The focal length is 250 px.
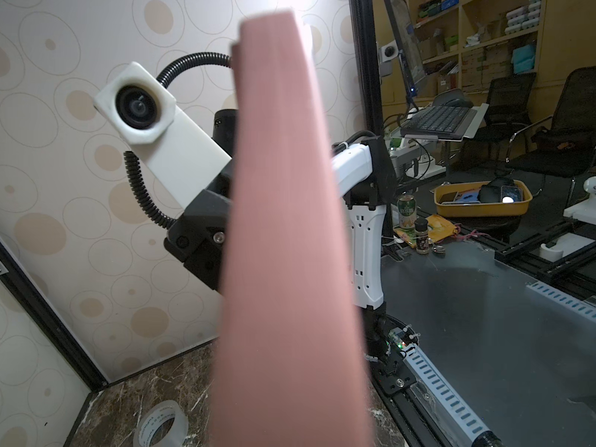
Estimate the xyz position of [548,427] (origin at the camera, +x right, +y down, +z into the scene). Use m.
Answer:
(0.400, 0.305, 0.415)

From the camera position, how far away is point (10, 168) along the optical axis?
1.774 ft

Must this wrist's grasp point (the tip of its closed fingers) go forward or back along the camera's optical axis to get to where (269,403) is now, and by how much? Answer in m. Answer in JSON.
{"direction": "back", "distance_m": 0.051}

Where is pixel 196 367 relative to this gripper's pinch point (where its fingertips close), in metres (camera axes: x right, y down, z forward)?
(-0.277, 0.318, 0.583)

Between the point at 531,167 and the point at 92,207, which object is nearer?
the point at 92,207

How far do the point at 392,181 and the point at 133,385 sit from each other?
0.824 metres

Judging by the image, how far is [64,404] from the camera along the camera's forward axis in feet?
2.072

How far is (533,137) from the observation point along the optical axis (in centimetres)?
213.2

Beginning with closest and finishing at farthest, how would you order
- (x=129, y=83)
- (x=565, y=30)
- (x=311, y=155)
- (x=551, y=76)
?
(x=311, y=155), (x=129, y=83), (x=565, y=30), (x=551, y=76)

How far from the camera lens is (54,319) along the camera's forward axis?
2.132 feet

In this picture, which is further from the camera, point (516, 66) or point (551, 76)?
point (516, 66)

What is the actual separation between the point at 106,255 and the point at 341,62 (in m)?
0.797

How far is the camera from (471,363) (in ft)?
1.719

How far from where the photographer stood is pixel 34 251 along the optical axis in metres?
0.603

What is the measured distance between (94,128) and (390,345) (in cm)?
83.4

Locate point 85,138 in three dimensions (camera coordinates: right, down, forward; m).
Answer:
(-0.497, -0.184, 0.564)

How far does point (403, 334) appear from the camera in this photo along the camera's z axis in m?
0.612

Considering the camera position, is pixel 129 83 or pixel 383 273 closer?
pixel 129 83

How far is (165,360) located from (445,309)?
2.772ft

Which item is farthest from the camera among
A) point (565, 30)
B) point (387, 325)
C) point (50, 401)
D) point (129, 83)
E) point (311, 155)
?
point (565, 30)

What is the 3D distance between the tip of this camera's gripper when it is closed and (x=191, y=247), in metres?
0.097

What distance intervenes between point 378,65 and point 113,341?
1065 millimetres

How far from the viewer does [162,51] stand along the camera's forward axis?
1.826 feet

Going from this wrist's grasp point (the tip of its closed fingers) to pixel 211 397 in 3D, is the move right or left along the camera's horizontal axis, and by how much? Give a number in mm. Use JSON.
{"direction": "left", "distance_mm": 209}

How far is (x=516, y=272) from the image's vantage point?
69.2cm

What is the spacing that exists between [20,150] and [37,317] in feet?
1.300

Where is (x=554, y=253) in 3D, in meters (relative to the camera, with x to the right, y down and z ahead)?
(0.684, 0.075, 0.695)
